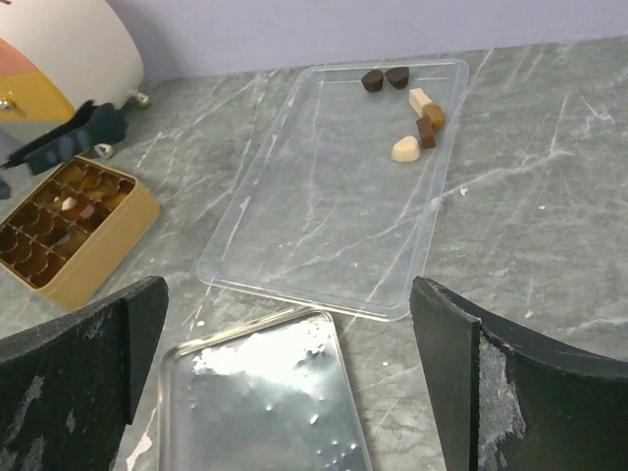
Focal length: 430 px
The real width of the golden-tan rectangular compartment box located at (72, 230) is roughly 18 centimetres.
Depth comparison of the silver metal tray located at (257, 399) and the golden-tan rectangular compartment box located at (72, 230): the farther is the golden-tan rectangular compartment box.
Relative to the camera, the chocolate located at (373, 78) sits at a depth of 59 centimetres.
